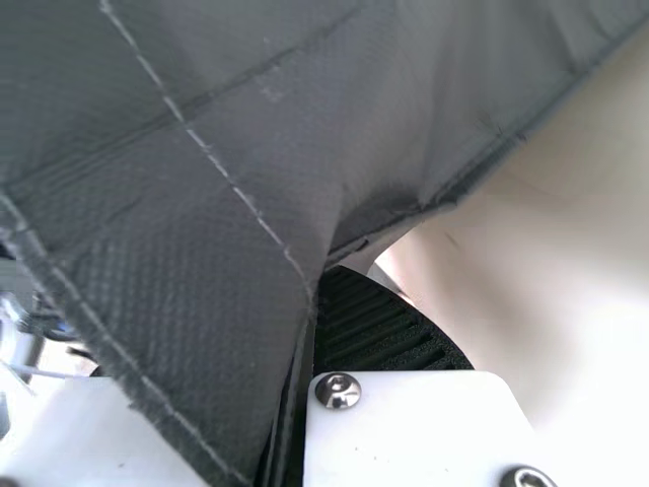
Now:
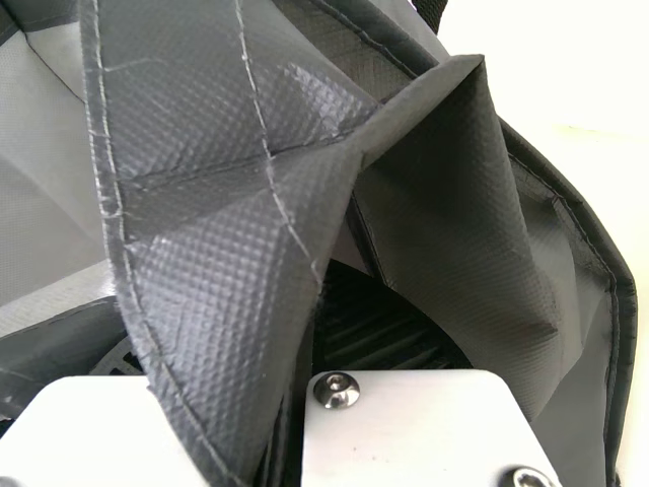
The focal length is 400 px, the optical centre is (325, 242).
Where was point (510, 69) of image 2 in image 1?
out of view
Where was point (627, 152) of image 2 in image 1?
out of view
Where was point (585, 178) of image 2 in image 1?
out of view
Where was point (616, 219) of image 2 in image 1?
out of view
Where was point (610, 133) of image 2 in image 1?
out of view
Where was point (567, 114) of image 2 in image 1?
out of view
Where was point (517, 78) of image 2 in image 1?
out of view
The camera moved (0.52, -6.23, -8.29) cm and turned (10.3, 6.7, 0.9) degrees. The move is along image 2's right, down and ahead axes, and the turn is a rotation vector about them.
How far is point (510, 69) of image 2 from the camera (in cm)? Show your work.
Match in image 1: out of view, so can't triangulate
Depth ~ 41.1 cm
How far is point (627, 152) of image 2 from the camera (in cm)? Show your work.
Match in image 1: out of view, so can't triangulate
Depth ~ 37.0 cm
